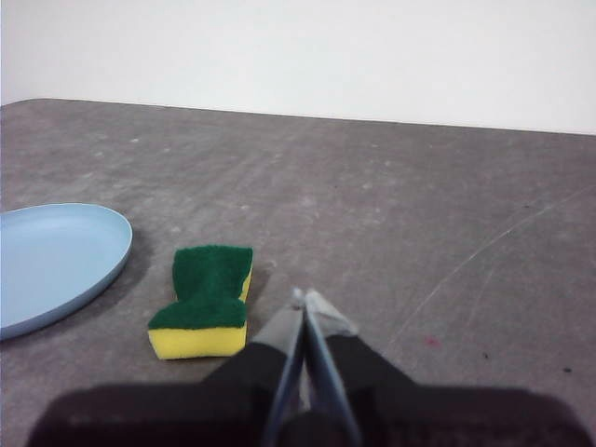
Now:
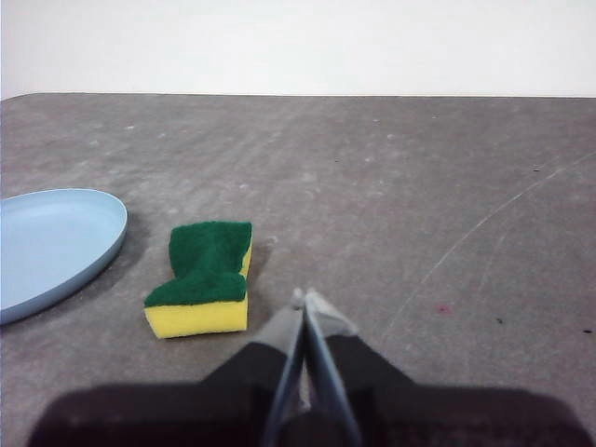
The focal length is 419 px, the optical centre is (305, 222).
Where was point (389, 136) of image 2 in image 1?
[387, 163]
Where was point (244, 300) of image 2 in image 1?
[243, 326]
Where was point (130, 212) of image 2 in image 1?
[134, 230]
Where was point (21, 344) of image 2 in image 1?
[26, 358]
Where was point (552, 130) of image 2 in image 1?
[544, 166]
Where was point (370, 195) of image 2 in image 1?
[367, 222]
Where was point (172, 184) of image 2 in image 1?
[175, 202]
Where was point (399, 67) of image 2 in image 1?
[399, 95]
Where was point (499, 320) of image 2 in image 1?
[485, 356]
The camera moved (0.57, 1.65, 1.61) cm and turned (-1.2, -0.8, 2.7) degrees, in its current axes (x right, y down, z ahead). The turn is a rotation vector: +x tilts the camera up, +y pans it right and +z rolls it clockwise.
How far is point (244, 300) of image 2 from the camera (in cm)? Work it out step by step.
Same point in image 1: (243, 326)
Lens distortion: small
With the camera's turn undone = (243, 326) rotated by (1.2, 0.8, -2.7) degrees = (254, 319)
Parallax in y = 319 - 300 = 19 px
Pixels from centre = 319 - 222 = 97 px
Depth = (focal length * move down - pixels from centre * move ahead) / parallax = (419 * 1.65 - 97 * 1.61) / 19 = (691.35 - 156.17) / 19 = 535.18 / 19 = 28.2 cm
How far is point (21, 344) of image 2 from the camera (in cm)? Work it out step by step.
Same point in image 1: (26, 358)
Lens distortion: small
With the camera's turn undone = (26, 358) rotated by (1.2, 0.8, -2.7) degrees = (43, 360)
Parallax in x = 43 - 21 = 22 px
Pixels from centre = 43 - 305 = -262 px
Depth = (focal length * move right - pixels from centre * move ahead) / parallax = (419 * 0.57 - (-262) * 1.61) / 22 = (238.83 - (-421.82)) / 22 = 660.65 / 22 = 30.0 cm
